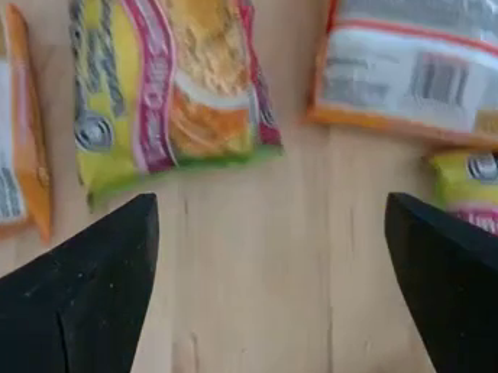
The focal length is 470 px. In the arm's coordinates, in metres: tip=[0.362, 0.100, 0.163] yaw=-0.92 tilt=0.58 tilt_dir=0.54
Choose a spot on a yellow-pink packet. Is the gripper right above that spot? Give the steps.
Yellow-pink packet: at (172, 70)
Where the gripper would land: (232, 224)
Gap right in the picture ≈ -0.034 m
Gap up in the picture ≈ 0.077 m
Picture right, in the arm's axes = (cos(yaw), sin(yaw)) = (cos(-0.92), sin(-0.92)) = (0.606, -0.796)
Picture up, in the arm's axes = (-sin(yaw), cos(yaw)) = (0.796, 0.606)
Move = gap right · picture right + gap up · picture up = -0.034 · (0.606, -0.796) + 0.077 · (0.796, 0.606) = (0.041, 0.074) m
Goal = tip + move = (0.362, 0.100) + (0.041, 0.074) = (0.403, 0.174) m
Distance to move = √(0.041² + 0.074²) = 0.085 m
Lined up (within 0.02 m)? 0.085 ≥ 0.02, so no
